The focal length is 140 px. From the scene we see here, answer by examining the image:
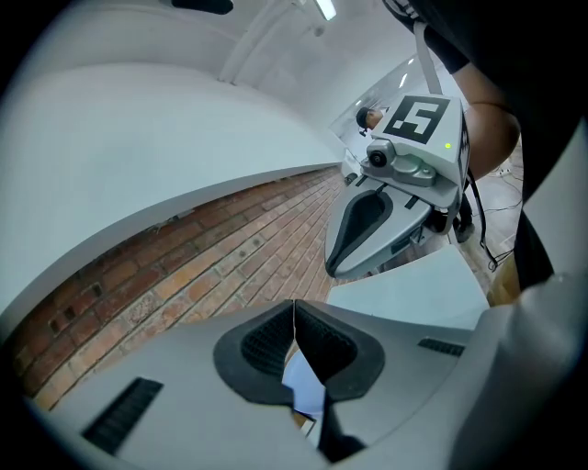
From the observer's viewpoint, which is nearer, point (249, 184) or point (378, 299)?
point (378, 299)

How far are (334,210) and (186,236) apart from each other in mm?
505

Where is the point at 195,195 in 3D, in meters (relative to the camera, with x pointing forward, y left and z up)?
(0.389, 0.321, 0.119)

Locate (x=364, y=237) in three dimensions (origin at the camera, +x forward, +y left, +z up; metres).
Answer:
(0.107, -0.057, -0.005)

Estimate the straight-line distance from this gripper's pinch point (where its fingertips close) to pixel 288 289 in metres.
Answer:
0.534

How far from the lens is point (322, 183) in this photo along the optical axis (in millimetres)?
1552

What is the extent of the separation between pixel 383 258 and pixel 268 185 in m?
0.858

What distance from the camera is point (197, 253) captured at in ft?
1.382

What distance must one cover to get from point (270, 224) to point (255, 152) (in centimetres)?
39.7

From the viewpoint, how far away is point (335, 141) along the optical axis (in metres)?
2.624

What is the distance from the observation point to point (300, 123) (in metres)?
2.007

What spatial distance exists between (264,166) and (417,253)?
6.389 feet

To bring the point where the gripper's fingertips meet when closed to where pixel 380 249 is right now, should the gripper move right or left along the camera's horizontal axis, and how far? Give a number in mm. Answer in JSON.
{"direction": "right", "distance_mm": 57}

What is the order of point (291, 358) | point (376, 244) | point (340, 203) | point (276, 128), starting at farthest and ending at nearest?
point (276, 128) > point (291, 358) > point (340, 203) > point (376, 244)

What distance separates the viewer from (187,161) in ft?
1.262

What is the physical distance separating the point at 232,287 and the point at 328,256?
0.449 m

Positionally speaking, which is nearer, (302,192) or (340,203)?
(340,203)

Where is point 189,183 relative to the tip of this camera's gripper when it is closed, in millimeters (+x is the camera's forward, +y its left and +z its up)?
(253, 335, 205)

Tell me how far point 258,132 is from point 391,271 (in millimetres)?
1132

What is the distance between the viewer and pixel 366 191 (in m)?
0.134

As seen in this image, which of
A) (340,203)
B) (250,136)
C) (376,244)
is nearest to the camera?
(376,244)

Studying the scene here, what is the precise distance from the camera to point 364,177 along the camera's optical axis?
0.143 m

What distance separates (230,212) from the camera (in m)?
0.588

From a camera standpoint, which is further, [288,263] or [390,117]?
[288,263]

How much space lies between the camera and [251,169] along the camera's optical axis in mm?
585

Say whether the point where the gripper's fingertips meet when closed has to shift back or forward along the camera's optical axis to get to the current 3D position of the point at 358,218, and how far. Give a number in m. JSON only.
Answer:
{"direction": "forward", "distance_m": 0.037}

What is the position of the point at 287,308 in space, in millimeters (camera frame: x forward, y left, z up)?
(95, 5, -58)
